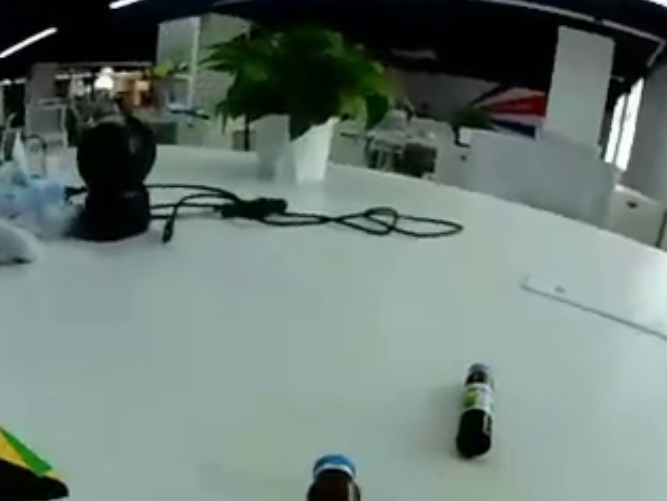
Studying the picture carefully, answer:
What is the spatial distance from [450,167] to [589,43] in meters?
3.419

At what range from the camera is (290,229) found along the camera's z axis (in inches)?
21.78

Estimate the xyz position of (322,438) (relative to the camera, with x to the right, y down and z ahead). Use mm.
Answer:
(-6, 90, 205)

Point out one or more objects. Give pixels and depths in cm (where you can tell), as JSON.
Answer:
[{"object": "white pot", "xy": [312, 154], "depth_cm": 88.1}, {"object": "black cable", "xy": [312, 216]}, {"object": "wide white counter", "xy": [290, 354], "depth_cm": 27.7}]

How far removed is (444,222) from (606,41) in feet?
18.346

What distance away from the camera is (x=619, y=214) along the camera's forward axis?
2577mm

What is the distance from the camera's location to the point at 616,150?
5.045m

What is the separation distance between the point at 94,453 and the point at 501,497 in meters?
0.193

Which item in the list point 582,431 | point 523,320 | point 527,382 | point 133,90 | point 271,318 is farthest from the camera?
point 133,90

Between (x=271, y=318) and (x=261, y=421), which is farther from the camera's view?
(x=271, y=318)

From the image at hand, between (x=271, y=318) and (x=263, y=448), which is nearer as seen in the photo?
(x=263, y=448)

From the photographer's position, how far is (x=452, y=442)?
0.209m

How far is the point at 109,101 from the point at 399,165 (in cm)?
397.0

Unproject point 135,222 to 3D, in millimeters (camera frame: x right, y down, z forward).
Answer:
(-224, -39, 480)

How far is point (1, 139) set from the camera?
3.059 meters

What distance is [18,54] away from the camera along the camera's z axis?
5.180 meters

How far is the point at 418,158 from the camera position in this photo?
3.991 meters

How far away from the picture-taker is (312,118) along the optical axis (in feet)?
2.590
